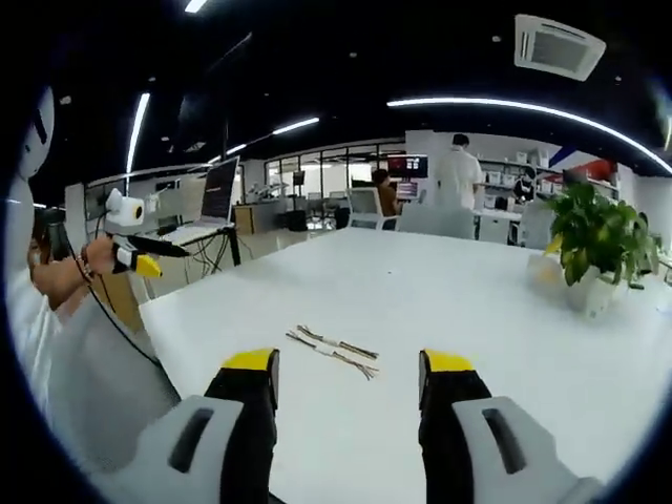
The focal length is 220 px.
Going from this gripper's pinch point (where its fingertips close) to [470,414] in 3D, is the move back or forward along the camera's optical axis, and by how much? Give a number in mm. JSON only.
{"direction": "back", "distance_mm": 78}

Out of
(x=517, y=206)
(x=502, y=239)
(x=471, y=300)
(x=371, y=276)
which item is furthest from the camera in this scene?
(x=517, y=206)

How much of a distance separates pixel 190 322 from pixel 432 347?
0.49 m

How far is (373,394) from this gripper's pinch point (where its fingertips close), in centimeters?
17.6

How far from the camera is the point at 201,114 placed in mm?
2856

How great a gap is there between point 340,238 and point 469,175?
2094 millimetres

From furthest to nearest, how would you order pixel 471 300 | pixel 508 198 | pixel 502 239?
pixel 508 198 > pixel 502 239 > pixel 471 300

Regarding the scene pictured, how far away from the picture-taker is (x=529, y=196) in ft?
10.88

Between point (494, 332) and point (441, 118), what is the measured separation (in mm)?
5630

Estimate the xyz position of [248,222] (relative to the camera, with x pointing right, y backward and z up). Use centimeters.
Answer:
(-215.6, -466.0, 76.8)

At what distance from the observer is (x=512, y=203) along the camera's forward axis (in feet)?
13.86

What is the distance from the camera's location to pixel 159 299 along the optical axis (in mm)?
475

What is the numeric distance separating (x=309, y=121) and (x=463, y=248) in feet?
14.75

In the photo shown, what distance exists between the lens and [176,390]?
214 millimetres

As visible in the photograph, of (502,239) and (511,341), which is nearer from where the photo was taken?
(511,341)

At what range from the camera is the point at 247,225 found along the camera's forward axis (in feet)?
15.35

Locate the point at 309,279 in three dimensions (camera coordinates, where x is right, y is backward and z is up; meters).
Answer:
(-0.098, -0.624, -0.068)

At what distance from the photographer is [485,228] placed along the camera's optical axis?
98.84 inches

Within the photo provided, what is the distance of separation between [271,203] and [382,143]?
10.500ft

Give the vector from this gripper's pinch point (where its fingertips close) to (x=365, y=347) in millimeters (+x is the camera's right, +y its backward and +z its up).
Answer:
(26, -218, -96)

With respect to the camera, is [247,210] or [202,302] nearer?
[202,302]

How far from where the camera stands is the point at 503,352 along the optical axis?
0.28 metres

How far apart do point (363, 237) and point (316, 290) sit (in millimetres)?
609

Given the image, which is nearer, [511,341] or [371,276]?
[511,341]

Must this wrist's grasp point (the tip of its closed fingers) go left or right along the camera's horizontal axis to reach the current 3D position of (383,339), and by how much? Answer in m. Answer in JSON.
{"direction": "right", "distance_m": 0.058}

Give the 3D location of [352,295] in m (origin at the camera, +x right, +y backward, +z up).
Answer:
(0.021, -0.525, -0.095)

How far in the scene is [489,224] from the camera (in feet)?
8.11
